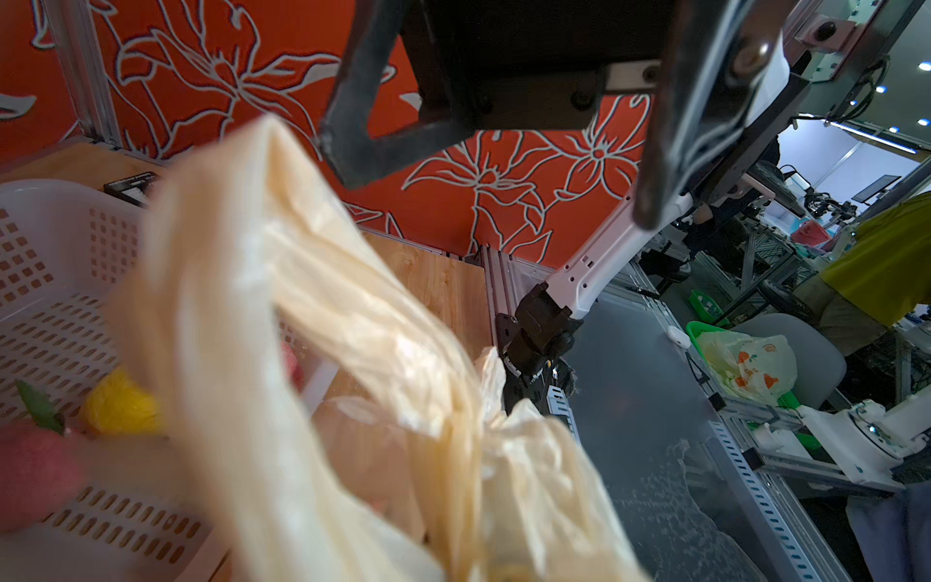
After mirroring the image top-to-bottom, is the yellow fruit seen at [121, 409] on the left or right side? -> left
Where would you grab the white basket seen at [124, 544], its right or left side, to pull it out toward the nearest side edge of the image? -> left
